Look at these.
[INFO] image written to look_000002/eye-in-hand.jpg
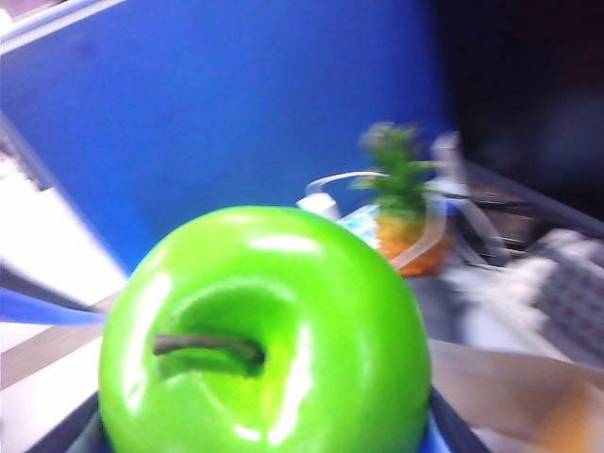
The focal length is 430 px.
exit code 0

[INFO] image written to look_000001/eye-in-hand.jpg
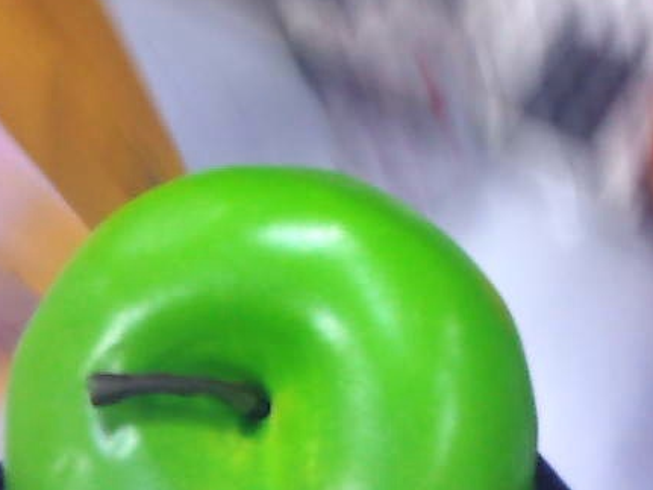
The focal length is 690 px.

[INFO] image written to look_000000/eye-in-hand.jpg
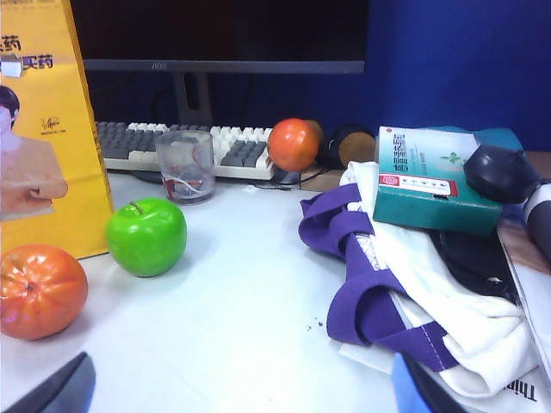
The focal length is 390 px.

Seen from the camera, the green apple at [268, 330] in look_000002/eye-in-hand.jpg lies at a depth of 0.088 meters.
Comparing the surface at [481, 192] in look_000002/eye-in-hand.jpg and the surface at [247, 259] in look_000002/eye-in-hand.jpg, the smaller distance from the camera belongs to the surface at [247, 259] in look_000002/eye-in-hand.jpg.
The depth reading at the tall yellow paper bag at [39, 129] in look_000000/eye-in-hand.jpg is 0.381 meters.
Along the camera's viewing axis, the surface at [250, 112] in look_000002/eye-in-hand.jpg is 0.614 meters out.
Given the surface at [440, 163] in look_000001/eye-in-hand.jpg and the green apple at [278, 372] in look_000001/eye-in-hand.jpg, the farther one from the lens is the surface at [440, 163] in look_000001/eye-in-hand.jpg.
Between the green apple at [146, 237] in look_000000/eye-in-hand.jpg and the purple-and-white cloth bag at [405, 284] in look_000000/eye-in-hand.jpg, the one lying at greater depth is the green apple.
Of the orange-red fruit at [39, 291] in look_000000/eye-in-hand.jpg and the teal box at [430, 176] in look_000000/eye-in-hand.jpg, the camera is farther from the teal box.
